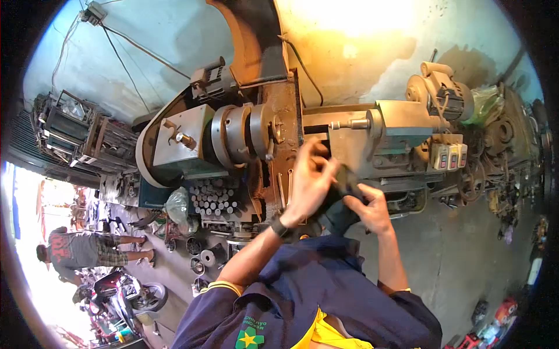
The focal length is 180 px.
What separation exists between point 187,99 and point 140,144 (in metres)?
0.321

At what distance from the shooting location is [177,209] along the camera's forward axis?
3.206ft

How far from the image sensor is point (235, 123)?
41.7cm

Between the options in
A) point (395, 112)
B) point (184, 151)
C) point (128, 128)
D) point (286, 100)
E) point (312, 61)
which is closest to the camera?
point (395, 112)

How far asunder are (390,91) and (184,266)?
2.530 metres

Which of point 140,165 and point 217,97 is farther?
point 217,97

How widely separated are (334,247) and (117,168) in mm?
1450

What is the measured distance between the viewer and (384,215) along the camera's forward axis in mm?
297

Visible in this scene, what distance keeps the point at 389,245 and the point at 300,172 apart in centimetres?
25.0

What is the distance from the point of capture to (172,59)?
0.733m

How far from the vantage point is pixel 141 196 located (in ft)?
2.706

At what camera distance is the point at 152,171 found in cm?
49.7

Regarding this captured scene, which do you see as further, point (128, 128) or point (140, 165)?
point (128, 128)

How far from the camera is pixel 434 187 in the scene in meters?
0.967

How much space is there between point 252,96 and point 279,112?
4.95 inches

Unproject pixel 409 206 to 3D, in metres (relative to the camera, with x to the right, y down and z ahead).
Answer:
(0.908, 0.214, 1.014)

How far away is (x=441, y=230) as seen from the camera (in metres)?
1.009

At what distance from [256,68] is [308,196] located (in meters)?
0.500

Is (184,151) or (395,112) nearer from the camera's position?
(395,112)

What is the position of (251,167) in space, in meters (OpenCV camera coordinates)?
(-0.104, -0.029, 0.619)

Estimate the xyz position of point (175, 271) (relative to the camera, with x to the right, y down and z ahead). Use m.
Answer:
(-1.256, 1.136, 1.615)

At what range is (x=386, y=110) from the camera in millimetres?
362

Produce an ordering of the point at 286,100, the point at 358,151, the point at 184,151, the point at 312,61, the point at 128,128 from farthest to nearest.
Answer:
the point at 128,128 → the point at 312,61 → the point at 286,100 → the point at 358,151 → the point at 184,151
